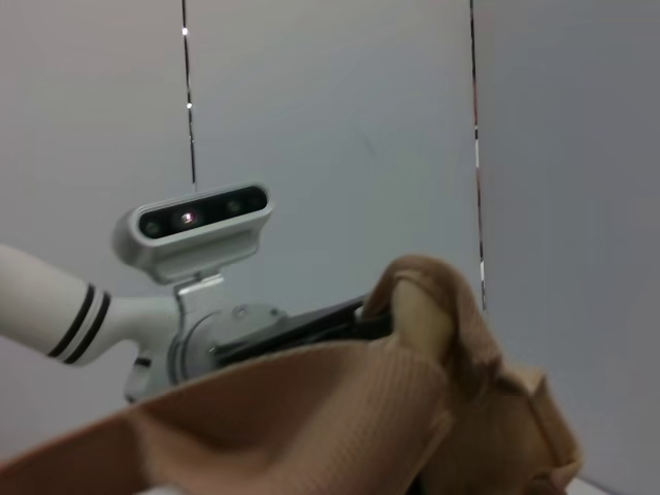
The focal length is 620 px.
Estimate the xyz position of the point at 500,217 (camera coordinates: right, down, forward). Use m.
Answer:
(0.217, -0.042, 0.831)

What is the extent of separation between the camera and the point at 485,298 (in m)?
0.878

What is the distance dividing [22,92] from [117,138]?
0.110 m

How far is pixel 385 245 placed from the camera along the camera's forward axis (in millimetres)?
835

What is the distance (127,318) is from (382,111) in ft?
1.642

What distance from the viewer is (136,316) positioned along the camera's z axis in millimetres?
443

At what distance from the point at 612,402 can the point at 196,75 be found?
1.971ft

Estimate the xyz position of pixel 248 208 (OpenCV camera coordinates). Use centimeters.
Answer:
(-4.8, -2.2, 33.9)

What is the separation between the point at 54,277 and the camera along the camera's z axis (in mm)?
426

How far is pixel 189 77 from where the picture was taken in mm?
761

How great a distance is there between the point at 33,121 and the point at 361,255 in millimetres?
420

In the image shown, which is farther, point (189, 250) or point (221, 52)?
point (221, 52)

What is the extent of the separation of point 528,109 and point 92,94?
516 mm

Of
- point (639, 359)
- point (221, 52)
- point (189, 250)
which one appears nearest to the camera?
point (189, 250)

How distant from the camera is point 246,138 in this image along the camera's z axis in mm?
781

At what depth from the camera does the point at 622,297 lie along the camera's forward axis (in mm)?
640

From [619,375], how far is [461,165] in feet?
1.136

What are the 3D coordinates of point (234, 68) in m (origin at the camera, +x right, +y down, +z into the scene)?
(-0.127, -0.223, 0.776)

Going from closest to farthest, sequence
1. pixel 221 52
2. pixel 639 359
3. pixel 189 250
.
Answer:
pixel 189 250
pixel 639 359
pixel 221 52

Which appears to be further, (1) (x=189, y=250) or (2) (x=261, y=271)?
(2) (x=261, y=271)

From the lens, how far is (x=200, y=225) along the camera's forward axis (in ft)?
1.074

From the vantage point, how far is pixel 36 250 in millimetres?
709

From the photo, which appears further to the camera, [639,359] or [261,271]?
[261,271]
